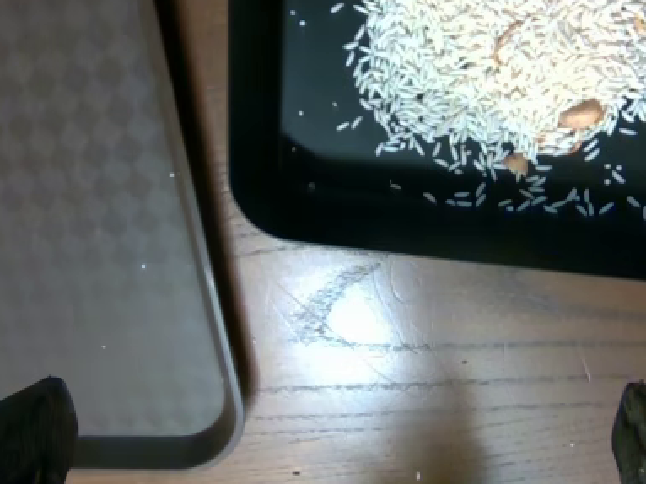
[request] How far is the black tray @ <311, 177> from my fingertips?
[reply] Approx. 165 mm
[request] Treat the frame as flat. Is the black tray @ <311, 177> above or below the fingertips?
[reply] Above
